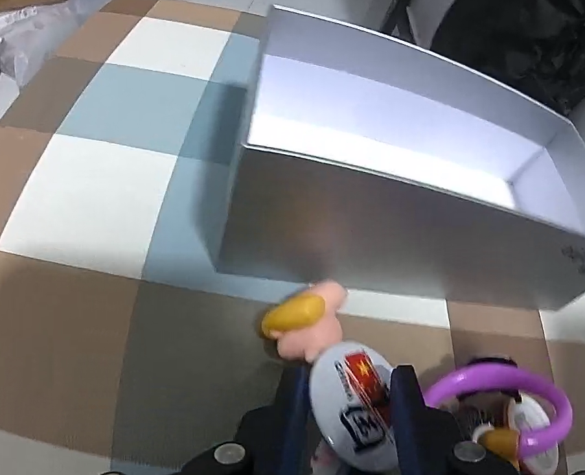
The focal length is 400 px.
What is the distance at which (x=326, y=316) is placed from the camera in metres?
0.127

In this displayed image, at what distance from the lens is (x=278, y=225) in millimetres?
123

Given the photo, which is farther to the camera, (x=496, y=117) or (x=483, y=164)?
(x=483, y=164)

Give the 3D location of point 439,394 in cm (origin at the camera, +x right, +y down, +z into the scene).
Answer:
(4.6, 5.0, 11.4)

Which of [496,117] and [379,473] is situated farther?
[496,117]

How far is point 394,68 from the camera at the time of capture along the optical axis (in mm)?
175

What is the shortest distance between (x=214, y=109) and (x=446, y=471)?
0.186m

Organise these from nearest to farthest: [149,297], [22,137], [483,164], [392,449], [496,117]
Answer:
1. [392,449]
2. [149,297]
3. [22,137]
4. [496,117]
5. [483,164]

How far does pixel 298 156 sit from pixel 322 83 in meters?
0.100

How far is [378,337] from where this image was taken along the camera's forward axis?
0.484ft

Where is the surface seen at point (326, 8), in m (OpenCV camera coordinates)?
(0.093, -0.831, 1.270)

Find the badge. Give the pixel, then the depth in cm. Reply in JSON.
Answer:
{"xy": [354, 409], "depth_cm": 10.2}

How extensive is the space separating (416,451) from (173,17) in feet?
0.919

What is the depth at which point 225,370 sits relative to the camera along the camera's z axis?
0.126 m

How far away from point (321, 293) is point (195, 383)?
0.169ft

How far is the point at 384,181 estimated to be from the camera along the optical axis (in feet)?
0.348

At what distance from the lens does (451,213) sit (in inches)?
4.58

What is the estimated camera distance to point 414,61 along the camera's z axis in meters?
0.171
